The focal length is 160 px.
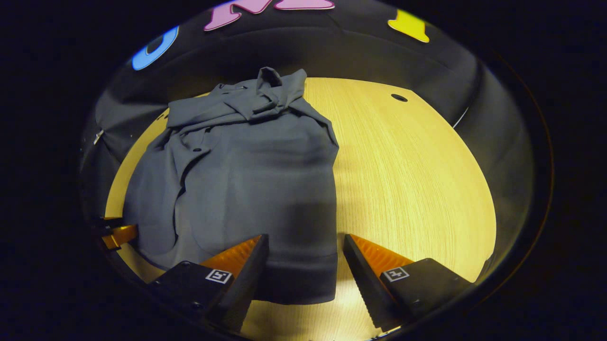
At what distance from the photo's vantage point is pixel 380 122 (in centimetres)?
25.5

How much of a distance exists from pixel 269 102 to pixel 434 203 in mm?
313

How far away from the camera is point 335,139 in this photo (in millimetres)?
208

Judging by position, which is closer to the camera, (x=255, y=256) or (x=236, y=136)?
(x=255, y=256)

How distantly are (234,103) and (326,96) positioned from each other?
211mm

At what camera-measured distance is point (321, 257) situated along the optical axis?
0.12 m

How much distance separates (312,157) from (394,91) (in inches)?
17.32

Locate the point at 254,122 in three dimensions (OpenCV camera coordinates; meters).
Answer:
(-0.090, -0.107, 0.255)

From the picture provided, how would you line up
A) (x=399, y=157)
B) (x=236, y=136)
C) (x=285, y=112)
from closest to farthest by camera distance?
(x=399, y=157), (x=236, y=136), (x=285, y=112)

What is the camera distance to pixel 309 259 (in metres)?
0.12

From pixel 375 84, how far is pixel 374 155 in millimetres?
401

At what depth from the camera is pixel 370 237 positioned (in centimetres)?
14.0

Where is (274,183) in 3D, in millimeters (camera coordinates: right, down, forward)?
(-33, 11, 166)

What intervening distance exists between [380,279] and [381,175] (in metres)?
0.15

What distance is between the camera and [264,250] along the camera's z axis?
4.68 inches

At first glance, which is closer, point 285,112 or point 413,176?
point 413,176

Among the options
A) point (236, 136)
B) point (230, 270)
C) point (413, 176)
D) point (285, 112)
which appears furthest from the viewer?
point (285, 112)

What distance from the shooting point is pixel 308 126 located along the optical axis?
0.750ft

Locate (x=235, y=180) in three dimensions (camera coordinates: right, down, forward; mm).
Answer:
(-80, 8, 166)

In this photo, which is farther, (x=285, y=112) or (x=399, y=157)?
(x=285, y=112)

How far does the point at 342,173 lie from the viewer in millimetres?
191

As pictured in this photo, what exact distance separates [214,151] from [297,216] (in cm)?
16.3

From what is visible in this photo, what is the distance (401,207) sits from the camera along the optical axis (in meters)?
0.16
